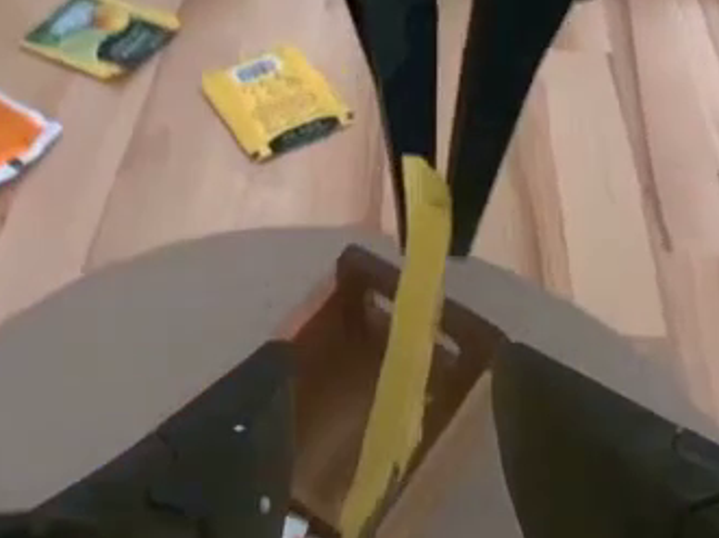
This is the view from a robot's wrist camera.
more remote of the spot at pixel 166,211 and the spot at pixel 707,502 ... The spot at pixel 166,211.
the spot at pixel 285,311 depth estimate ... 318 millimetres.
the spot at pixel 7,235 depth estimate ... 333 millimetres.
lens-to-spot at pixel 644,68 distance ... 438 millimetres.
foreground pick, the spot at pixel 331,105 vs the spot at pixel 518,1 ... The spot at pixel 518,1.
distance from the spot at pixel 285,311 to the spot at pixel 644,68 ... 281 millimetres.
